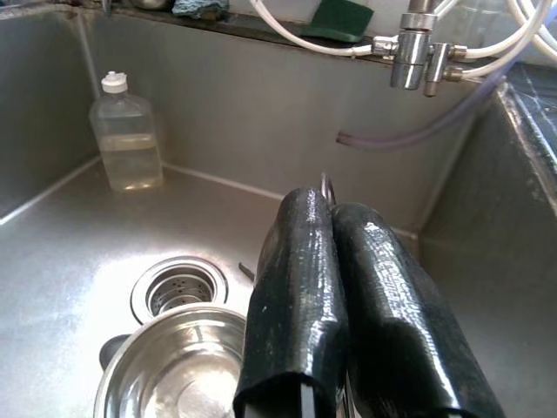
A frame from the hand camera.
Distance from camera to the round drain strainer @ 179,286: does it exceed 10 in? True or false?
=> True
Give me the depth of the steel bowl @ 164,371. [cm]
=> Roughly 32.5 cm
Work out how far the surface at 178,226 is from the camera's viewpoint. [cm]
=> Roughly 49.0 cm
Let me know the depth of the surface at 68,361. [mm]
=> Roughly 337 mm
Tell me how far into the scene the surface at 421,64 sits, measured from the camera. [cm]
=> Roughly 26.3 cm
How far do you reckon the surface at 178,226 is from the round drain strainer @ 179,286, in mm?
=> Roughly 92 mm
